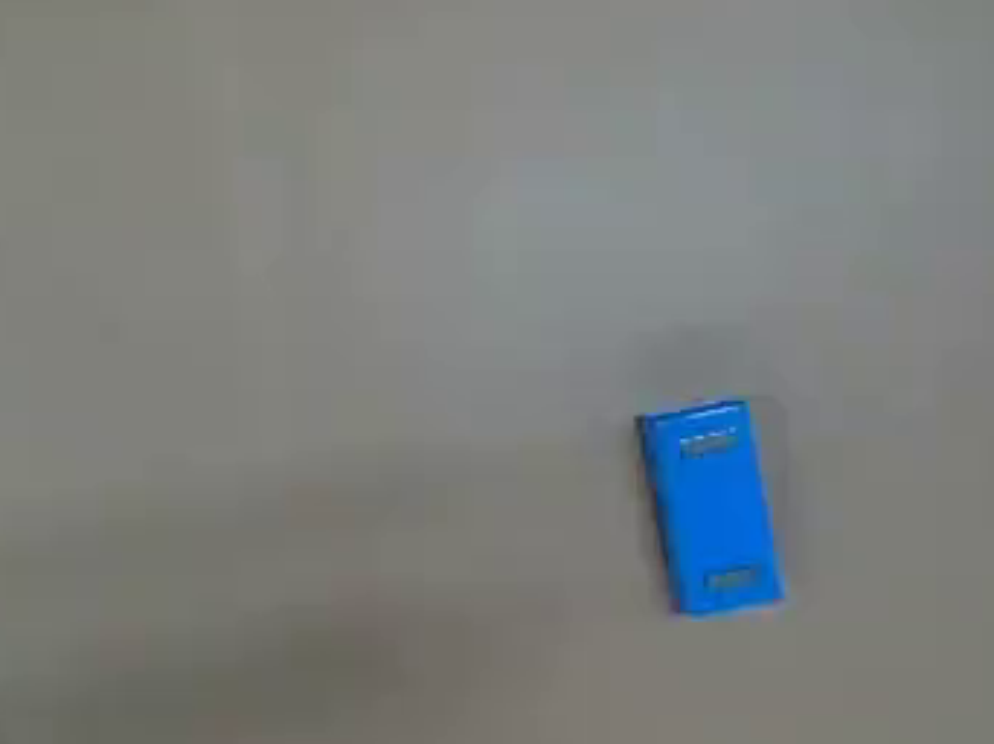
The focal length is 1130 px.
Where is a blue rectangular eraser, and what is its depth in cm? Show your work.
Position in the image: (698, 449)
Edges: (692, 407), (730, 610)
Apparent size = sqrt((730 - 692)**2 + (610 - 407)**2) = 207 px
Actual size ~ 10.9 cm
Distance = focal length * actual size / apparent size = 1130 * 10.9 / 207 = 59.5 cm
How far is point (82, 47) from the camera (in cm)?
60.2
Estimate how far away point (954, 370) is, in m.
0.614
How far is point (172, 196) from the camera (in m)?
0.607
